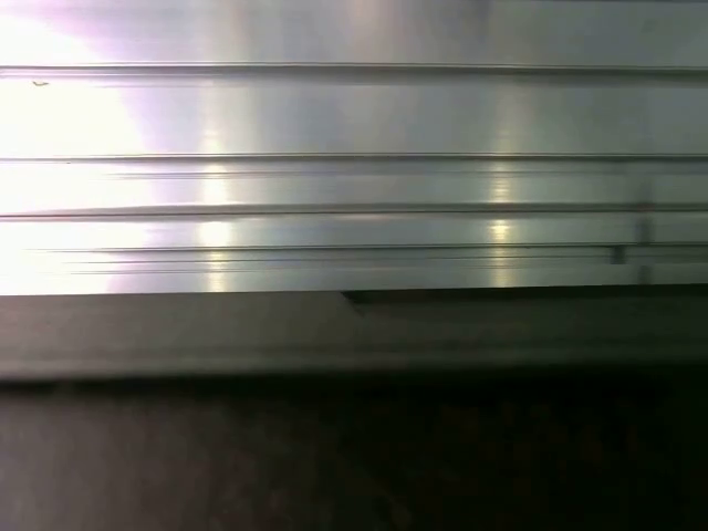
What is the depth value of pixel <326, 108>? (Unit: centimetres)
About 19.0 centimetres.
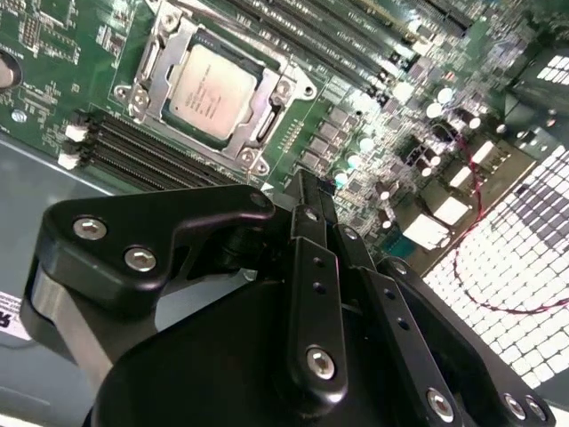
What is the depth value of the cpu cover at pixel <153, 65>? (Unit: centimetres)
About 19.2 centimetres.
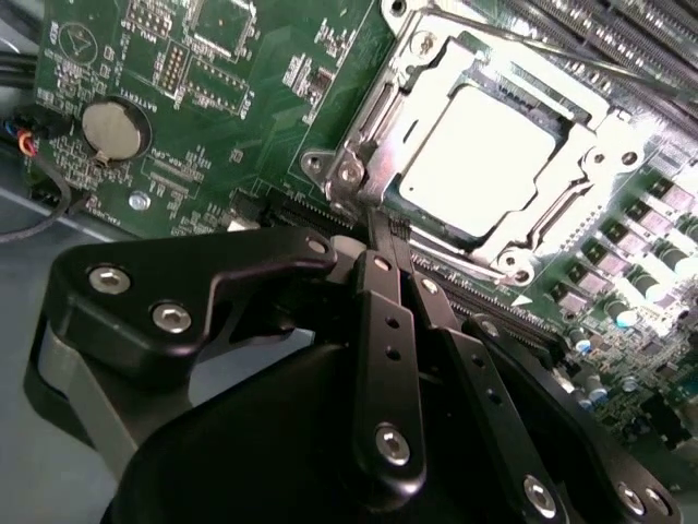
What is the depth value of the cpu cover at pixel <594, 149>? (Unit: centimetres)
About 14.1 centimetres.
